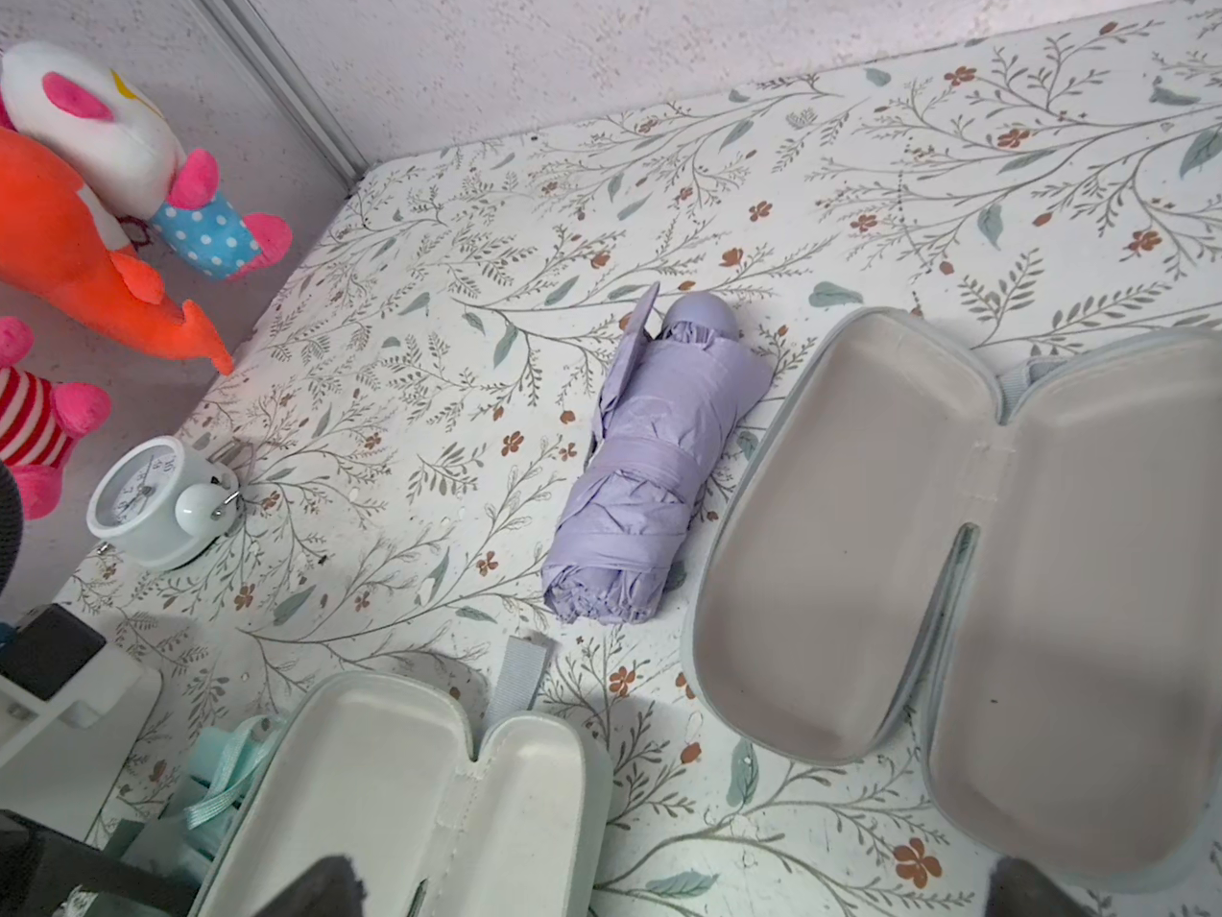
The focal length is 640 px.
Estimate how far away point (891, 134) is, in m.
0.409
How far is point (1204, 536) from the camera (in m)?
0.208
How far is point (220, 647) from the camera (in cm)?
41.5
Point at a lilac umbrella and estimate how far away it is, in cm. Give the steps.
Pixel: (684, 382)
Edge pixels: (597, 618), (719, 300)
Span in pixels = sqrt((719 - 597)^2 + (618 - 300)^2) = 341 px
Real span ≈ 16.6 cm
Depth = focal length * real span / span in pixels = 640 * 16.6 / 341 = 31.2 cm
